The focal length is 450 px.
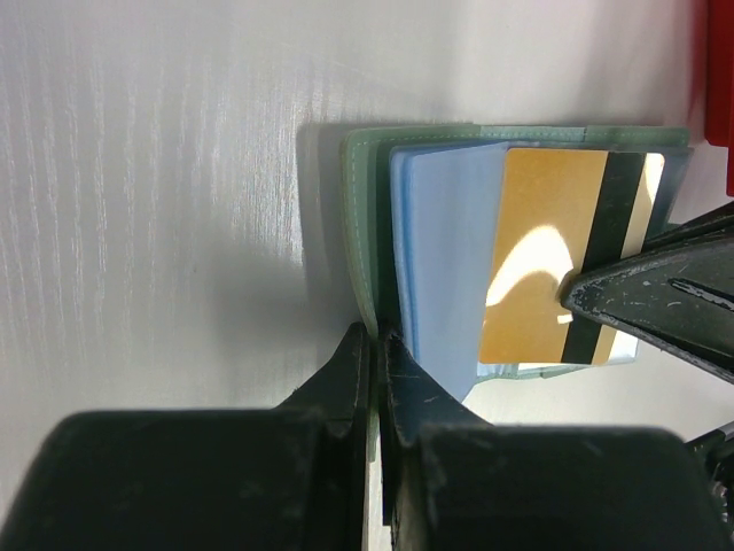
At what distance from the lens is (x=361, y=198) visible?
0.415 ft

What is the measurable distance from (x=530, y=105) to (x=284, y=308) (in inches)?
4.24

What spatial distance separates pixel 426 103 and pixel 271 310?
77 millimetres

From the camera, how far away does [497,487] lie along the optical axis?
3.1cm

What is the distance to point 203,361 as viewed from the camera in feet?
0.41

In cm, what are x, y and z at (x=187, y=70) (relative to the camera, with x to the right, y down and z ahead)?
(-4.2, -4.7, 10.1)

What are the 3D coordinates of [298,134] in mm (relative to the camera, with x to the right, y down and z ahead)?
(-20, -37, 118)

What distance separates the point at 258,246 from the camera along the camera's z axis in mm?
123

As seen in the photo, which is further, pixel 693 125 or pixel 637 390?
pixel 637 390

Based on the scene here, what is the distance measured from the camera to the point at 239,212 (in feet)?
0.39

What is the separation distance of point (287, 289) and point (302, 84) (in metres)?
0.06

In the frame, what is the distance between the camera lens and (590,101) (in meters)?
0.17

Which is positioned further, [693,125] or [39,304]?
[693,125]

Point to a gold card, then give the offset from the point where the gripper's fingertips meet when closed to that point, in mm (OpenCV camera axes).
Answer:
(539, 254), offset (57, -27, 7)

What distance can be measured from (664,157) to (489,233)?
2.61 inches

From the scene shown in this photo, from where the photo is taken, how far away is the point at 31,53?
0.287 feet

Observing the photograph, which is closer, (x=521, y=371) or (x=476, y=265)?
(x=476, y=265)

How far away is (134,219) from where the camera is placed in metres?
0.11
